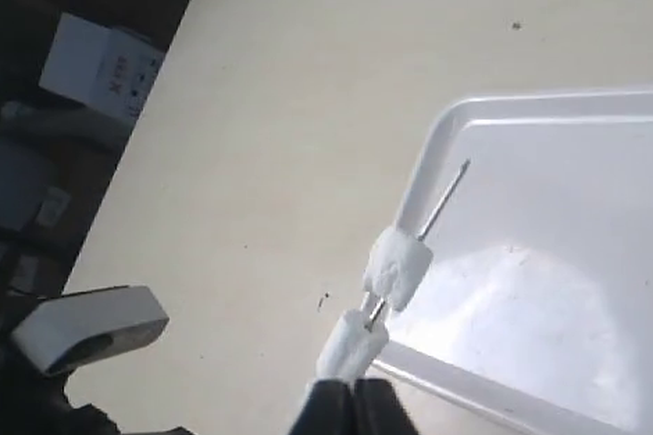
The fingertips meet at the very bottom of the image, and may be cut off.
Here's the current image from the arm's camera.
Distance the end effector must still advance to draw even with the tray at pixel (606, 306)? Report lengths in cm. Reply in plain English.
Along the gripper's pointing direction, the tray at pixel (606, 306) lies ahead of the fingertips by 20.4 cm.
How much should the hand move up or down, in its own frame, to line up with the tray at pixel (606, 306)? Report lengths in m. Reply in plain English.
The TCP, moving up or down in the gripper's frame to center on the tray at pixel (606, 306), needs to go 0.074 m down.
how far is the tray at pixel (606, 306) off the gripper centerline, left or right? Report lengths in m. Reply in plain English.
The lateral shift required before the jaws line up with the tray at pixel (606, 306) is 0.126 m to the right.
